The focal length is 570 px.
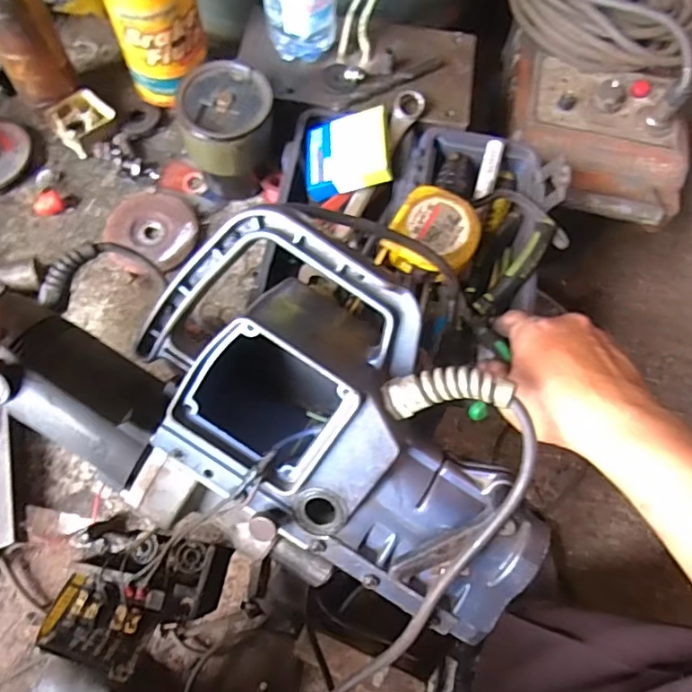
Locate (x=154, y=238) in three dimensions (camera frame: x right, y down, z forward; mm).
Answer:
(-194, -108, 578)

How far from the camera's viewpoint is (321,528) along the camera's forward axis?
389mm

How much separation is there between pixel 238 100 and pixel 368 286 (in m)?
0.26

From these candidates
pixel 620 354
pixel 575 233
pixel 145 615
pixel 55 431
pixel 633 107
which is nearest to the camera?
pixel 620 354

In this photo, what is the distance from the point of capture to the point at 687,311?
2.983 ft

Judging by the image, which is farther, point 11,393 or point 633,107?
point 633,107

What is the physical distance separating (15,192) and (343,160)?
0.34 metres

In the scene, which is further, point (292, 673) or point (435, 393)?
point (292, 673)

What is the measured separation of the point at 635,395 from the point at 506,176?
0.30 metres

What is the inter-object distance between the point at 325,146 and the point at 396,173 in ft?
0.24

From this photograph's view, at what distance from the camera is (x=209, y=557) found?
47.4cm

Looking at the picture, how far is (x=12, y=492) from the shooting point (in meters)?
0.47

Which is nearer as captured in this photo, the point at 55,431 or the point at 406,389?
the point at 406,389

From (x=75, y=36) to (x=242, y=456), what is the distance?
58.4 cm

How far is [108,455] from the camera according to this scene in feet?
1.35

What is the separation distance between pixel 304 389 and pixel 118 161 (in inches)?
13.17

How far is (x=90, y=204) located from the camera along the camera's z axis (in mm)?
590

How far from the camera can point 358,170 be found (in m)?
0.53

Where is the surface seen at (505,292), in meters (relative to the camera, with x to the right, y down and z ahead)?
(0.139, -0.047, 0.498)

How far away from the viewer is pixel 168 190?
1.948 ft

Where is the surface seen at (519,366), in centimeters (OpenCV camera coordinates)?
(11.5, 1.3, 37.7)

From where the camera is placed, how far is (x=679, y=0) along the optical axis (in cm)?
66.9

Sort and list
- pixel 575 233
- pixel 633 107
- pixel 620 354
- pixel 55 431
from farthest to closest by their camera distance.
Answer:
1. pixel 575 233
2. pixel 633 107
3. pixel 55 431
4. pixel 620 354
